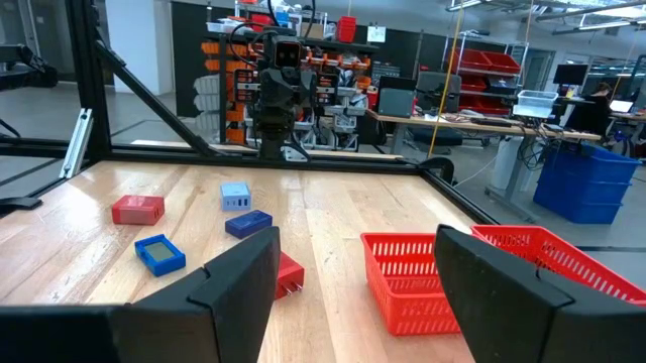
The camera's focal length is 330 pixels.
- Please say distance from gripper finger tip until the tray at 416,285.
Options: 64.4 cm | 131.9 cm | 15.4 cm | 31.5 cm
- 31.5 cm
